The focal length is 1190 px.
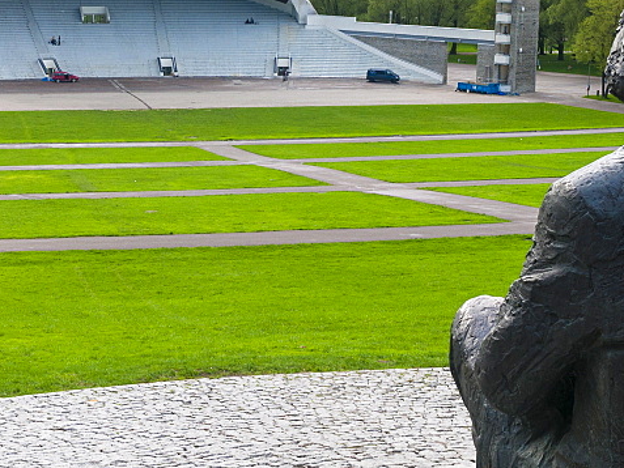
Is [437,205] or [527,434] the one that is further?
[437,205]

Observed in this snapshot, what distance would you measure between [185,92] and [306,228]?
48.8m

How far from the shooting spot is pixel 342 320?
18.3 metres

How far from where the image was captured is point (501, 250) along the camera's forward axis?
84.8 feet

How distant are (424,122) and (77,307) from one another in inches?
1632

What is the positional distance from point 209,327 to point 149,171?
74.4 feet

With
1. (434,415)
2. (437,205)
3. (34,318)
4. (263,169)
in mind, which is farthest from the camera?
(263,169)

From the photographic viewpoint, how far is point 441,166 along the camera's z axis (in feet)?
137

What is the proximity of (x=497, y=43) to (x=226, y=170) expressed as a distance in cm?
4215

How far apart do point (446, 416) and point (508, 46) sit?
68159 millimetres

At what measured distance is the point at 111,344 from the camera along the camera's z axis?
54.2 ft

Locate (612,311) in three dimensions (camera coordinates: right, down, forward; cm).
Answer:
(149, 38, 608)

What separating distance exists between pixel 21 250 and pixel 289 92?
52.6 metres

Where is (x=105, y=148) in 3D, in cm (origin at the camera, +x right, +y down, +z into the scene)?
(-830, -344, 4751)

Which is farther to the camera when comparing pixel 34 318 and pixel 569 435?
pixel 34 318

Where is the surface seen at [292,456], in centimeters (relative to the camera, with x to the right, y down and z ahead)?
(-18, 200, 1088)

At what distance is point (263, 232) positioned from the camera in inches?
1106

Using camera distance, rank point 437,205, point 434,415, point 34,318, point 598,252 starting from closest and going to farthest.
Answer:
1. point 598,252
2. point 434,415
3. point 34,318
4. point 437,205

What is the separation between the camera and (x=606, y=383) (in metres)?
6.29

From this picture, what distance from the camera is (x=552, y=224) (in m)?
6.14

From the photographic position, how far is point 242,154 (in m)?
46.2

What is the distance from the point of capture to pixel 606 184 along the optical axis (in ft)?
19.7

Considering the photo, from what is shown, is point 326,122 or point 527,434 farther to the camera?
point 326,122
